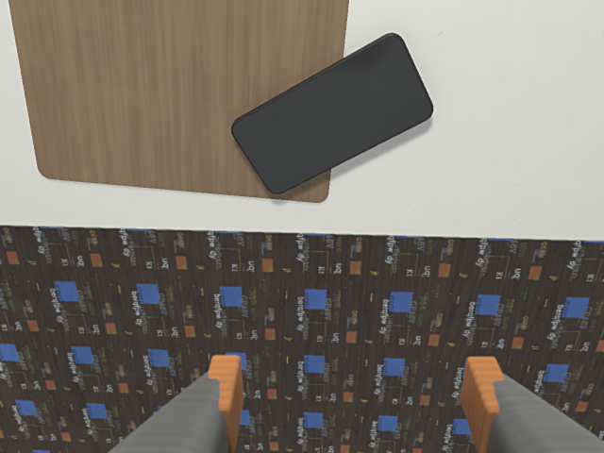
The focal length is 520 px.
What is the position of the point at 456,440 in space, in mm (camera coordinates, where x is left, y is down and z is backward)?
(-438, 607, -1483)

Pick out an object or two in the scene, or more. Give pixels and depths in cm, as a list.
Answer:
- phone (334, 115): 39.8 cm

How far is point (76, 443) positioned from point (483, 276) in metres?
1.28

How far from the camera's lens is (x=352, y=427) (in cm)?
148.1

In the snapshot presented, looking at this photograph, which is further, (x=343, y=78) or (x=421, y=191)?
(x=421, y=191)

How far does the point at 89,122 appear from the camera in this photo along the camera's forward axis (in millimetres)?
419

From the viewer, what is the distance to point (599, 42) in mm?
373

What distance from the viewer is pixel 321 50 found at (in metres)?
0.38

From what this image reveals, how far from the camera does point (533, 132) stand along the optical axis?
1.330ft

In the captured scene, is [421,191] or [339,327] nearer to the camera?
[421,191]

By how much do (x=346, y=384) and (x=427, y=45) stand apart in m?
1.17

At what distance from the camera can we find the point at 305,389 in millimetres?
1424

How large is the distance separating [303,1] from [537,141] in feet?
0.69

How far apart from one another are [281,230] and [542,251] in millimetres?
925

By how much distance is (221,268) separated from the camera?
49.47 inches

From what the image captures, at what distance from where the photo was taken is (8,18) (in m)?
0.39

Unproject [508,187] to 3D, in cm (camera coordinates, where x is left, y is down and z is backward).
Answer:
(-16.9, -3.2, -42.7)
